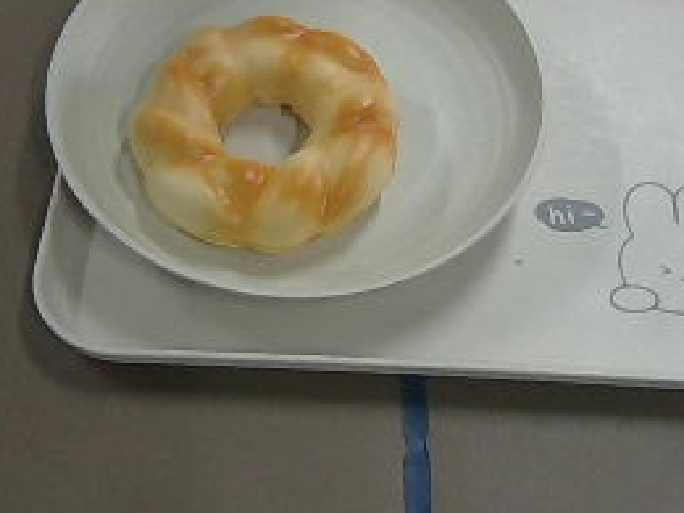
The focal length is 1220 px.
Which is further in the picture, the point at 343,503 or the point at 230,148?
the point at 230,148

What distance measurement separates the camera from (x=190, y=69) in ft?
1.572

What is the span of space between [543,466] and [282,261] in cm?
12.2

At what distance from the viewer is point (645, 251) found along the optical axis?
45.8 cm

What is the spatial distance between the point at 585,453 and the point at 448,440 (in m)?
0.049

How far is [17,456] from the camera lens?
44.0 cm

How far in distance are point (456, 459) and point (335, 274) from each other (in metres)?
0.082

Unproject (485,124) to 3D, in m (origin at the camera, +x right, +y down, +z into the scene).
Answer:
(0.057, -0.052, 0.483)

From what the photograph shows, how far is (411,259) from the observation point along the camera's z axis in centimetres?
46.0

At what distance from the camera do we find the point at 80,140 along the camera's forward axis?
1.557 ft

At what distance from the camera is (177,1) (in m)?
0.513

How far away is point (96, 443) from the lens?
44.1 cm

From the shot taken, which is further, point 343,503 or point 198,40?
point 198,40

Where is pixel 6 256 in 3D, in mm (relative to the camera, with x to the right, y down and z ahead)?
(-125, 0, 472)

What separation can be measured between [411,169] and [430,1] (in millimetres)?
80

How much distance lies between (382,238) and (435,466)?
0.089 meters

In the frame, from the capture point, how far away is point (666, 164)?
472 mm

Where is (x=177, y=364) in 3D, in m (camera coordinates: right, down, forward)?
(-0.059, 0.039, 0.452)

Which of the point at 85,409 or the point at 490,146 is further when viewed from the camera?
the point at 490,146

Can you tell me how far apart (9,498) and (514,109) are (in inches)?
9.25

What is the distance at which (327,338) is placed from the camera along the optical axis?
454 millimetres
